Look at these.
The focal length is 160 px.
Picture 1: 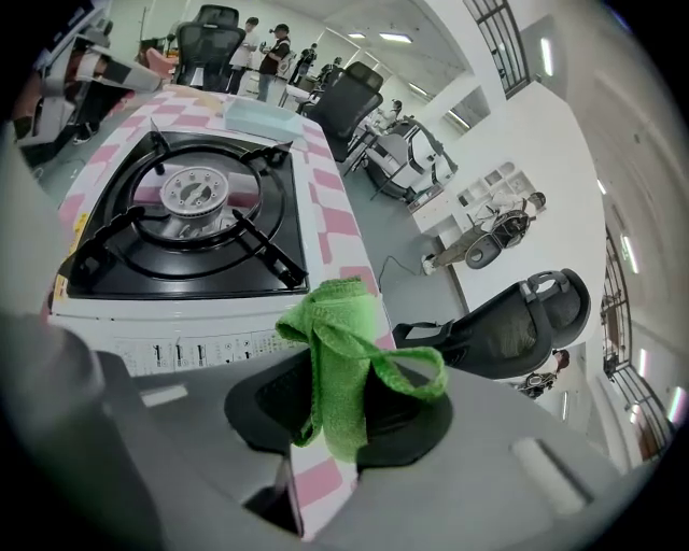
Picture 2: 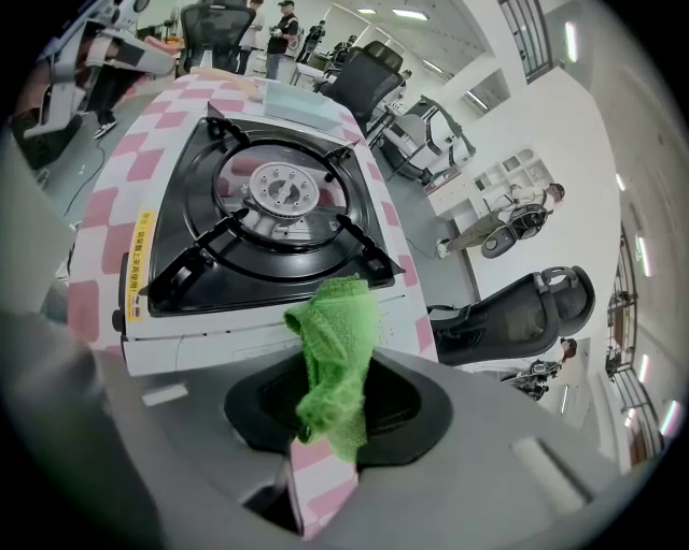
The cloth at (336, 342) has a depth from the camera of 7.6cm.
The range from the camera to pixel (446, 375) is 6.1cm.
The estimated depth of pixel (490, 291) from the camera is 217.0cm.
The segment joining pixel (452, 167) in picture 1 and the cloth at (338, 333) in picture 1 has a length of 322.0cm.
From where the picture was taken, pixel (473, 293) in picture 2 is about 238.2cm away.
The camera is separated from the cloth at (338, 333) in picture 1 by 7.7cm.
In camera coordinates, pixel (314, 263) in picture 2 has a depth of 13.3cm.
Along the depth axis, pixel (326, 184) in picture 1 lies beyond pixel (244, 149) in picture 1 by 20.6cm.
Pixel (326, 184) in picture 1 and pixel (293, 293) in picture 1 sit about 32.6cm from each other.
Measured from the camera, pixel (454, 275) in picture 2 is 212.9cm away.
